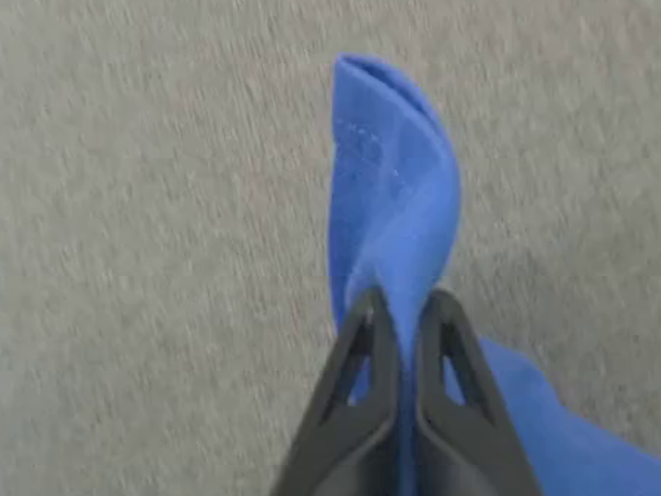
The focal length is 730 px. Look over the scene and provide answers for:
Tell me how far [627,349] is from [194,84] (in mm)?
146

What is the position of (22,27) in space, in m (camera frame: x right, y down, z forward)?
(-0.108, -0.078, 0.262)

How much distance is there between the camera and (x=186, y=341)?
21.0 centimetres

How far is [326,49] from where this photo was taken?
0.212 metres

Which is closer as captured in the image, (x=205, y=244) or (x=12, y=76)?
(x=205, y=244)

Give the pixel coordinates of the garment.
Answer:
[387, 158]

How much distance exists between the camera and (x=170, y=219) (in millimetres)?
220

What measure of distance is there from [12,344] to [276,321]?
95 mm

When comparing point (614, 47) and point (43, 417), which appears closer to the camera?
point (614, 47)

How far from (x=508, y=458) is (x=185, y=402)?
0.478 ft

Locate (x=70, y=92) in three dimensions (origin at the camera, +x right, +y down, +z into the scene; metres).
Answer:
(-0.085, -0.051, 0.246)

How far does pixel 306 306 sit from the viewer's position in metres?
0.198

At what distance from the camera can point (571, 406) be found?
170 millimetres

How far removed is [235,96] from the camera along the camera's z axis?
22.0 centimetres

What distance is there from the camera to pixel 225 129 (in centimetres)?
21.8

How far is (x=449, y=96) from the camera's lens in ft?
0.646

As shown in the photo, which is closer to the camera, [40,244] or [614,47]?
[614,47]

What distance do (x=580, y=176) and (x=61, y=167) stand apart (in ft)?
0.530
